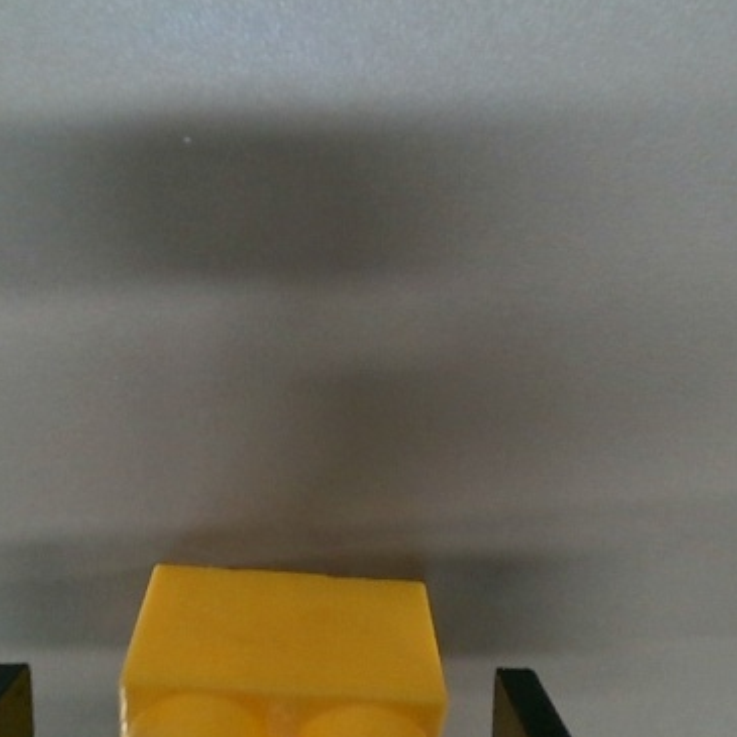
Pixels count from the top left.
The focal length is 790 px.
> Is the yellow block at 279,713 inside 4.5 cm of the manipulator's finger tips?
yep
